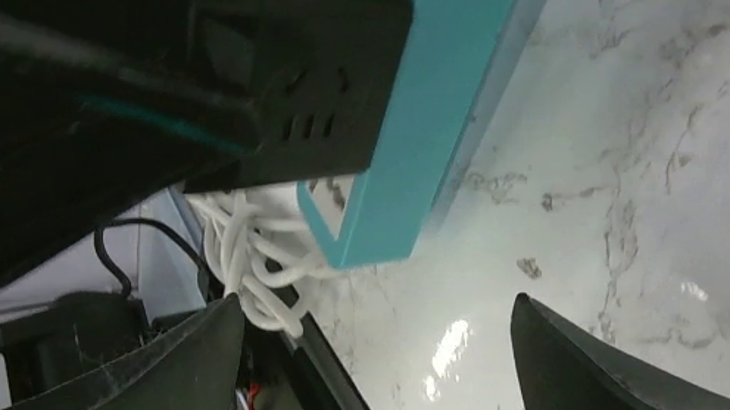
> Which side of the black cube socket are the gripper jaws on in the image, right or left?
right
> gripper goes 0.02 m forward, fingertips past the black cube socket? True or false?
False.
